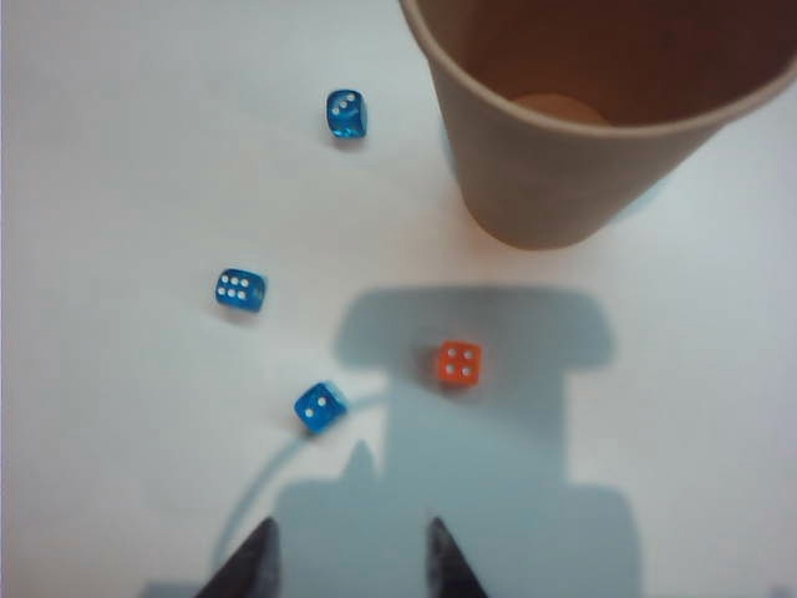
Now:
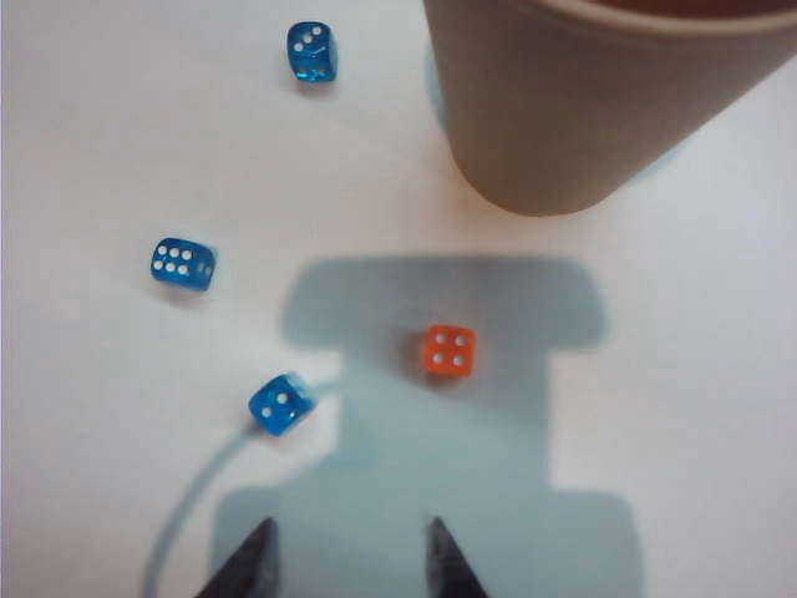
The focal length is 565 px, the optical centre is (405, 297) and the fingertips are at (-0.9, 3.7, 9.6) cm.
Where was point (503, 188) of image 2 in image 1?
[508, 230]
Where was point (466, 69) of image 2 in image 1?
[467, 145]
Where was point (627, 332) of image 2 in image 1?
[632, 349]
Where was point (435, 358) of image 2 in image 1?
[447, 369]
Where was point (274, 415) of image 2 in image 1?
[315, 415]
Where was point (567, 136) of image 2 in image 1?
[549, 194]
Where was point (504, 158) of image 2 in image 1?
[505, 208]
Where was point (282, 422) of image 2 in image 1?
[321, 421]
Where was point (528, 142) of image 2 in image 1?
[521, 197]
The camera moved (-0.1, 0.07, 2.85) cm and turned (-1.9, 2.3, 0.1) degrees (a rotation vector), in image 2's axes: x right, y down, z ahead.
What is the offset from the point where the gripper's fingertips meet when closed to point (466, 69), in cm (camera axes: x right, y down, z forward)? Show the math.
Same point in image 1: (467, 145)
Lens distortion: small
Without the rotation = (467, 145) rotated by (1.9, -2.3, -0.1) degrees = (444, 125)
Disparity in y = 125 − 69 = 56 px
Pixels from centre = 125 − 297 = -172 px
Depth = (focal length × move down − pixels from centre × move ahead) ÷ disparity = (565 × 0.07 − (-172) × 2.85) ÷ 56 = (39.55 − (-490.2)) ÷ 56 = 529.75 ÷ 56 = 9.5 cm
Right of the camera = (x − centre x) × depth ÷ focal length = (466 − 405) × 9.5 ÷ 565 = 1.0 cm
Down from the camera = (y − centre y) × depth ÷ focal length = (69 − 297) × 9.5 ÷ 565 = -3.8 cm
From the fingertips = (right, down, depth) − fingertips = (1.0, -3.8, 9.5) − (-0.9, 3.7, 9.6) = (1.9, -7.5, -0.1) cm
Between the fingers? no
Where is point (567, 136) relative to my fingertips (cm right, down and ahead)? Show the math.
Same point in image 1: (549, 194)
Lens distortion: small
Without the rotation = (549, 194) rotated by (1.9, -2.3, -0.1) degrees = (526, 175)
Disparity in x = 526 − 567 = -41 px
Pixels from centre = 526 − 405 = 121 px
Depth = (focal length × move right − pixels from centre × move ahead) ÷ disparity = (565 × (-0.1) − 121 × 2.85) ÷ (-41) = (-56.5 − 344.85) ÷ (-41) = -401.35 ÷ (-41) = 9.8 cm
Right of the camera = (x − centre x) × depth ÷ focal length = (567 − 405) × 9.8 ÷ 565 = 2.8 cm
Down from the camera = (y − centre y) × depth ÷ focal length = (136 − 297) × 9.8 ÷ 565 = -2.8 cm
From the fingertips = (right, down, depth) − fingertips = (2.8, -2.8, 9.8) − (-0.9, 3.7, 9.6) = (3.7, -6.5, 0.2) cm
Between the fingers? no
